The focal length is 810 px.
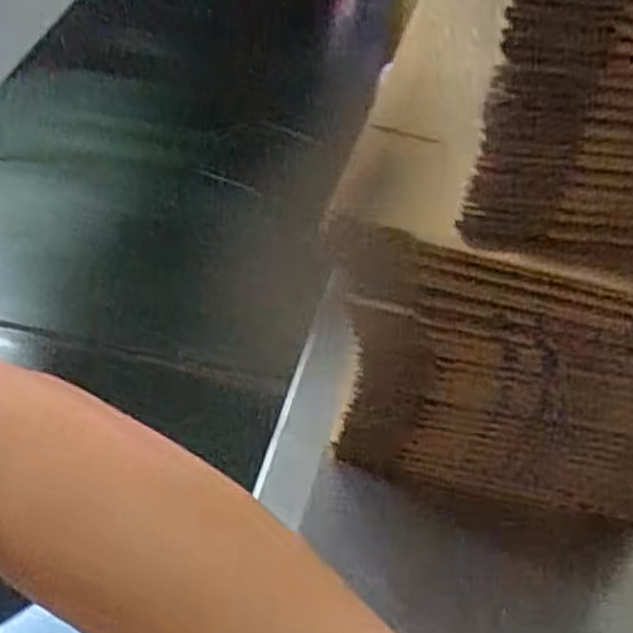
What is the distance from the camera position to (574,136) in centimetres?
39.3

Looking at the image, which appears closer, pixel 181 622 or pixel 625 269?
pixel 181 622

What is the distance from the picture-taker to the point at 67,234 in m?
1.965

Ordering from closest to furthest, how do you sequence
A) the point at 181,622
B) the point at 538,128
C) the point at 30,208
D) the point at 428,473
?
the point at 181,622 → the point at 538,128 → the point at 428,473 → the point at 30,208

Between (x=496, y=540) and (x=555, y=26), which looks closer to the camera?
(x=555, y=26)

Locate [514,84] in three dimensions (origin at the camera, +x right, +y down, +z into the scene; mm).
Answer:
(86, -102, 374)

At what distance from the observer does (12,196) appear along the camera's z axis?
1.972 m

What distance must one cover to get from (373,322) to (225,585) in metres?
0.251

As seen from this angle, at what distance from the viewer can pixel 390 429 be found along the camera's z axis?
53.0 centimetres

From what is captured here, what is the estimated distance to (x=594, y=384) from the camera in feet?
1.545

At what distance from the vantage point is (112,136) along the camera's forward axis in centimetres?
215.8

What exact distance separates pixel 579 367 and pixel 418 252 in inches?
4.42

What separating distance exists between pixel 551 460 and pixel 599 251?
0.160m

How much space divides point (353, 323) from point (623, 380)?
14.9 cm

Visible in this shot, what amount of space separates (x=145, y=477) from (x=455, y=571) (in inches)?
16.16

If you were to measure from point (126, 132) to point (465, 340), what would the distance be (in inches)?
72.87

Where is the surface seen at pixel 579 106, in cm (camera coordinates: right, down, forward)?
(11.6, -9.3, 38.1)

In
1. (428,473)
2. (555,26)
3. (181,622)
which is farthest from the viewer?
(428,473)

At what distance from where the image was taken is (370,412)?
1.720 ft

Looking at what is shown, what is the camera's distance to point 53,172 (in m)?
1.985

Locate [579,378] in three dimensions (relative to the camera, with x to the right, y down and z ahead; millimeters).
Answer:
(145, 35, 470)

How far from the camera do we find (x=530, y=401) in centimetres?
49.1

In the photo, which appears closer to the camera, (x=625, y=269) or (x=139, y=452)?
(x=139, y=452)
